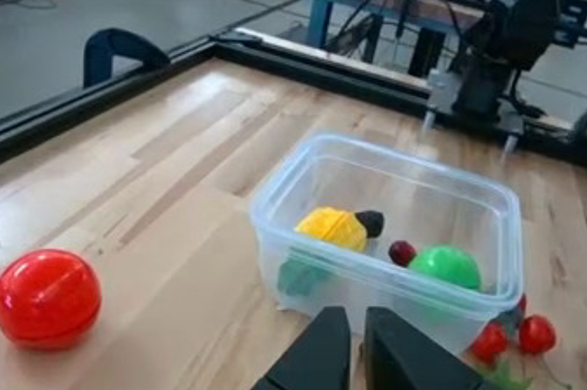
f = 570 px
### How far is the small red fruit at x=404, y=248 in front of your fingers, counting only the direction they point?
29.4cm

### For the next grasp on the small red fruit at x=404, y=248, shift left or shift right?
right

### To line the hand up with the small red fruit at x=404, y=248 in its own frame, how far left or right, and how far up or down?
5.5cm to the right, 9.4cm down

